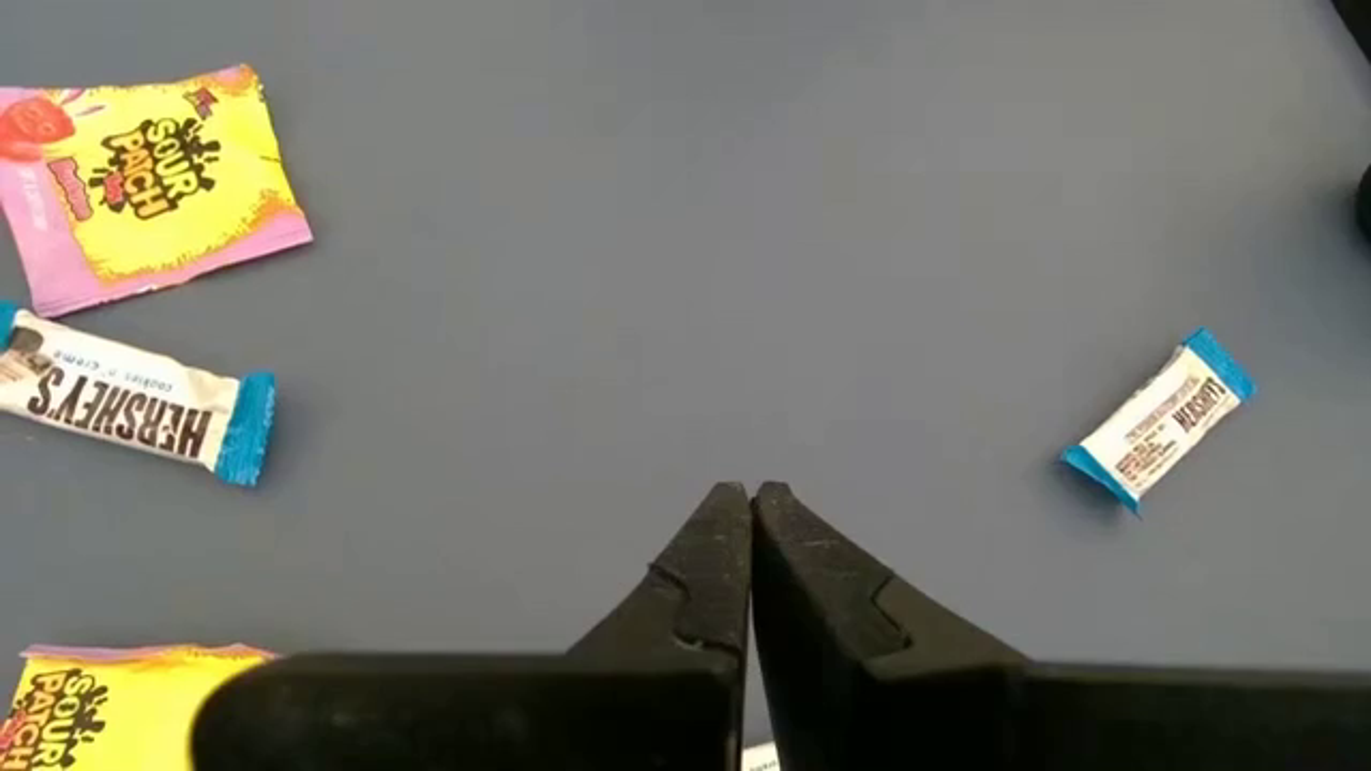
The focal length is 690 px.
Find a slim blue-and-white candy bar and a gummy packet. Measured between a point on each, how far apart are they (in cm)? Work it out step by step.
Slim blue-and-white candy bar: pixel (1125, 457), depth: about 24.9 cm
Gummy packet: pixel (144, 189), depth: about 22.5 cm
Offset in the image plane: about 35.0 cm
Depth offset = 24.9 - 22.5 = 2.4 cm
Distance = sqrt(offset in the image plane^2 + depth offset^2) = sqrt(35.0^2 + 2.4^2) = 35.1 cm
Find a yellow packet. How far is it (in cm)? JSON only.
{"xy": [108, 699], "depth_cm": 17.2}
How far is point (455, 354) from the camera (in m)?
0.232
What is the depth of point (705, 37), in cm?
30.5
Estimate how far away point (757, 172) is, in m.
0.283
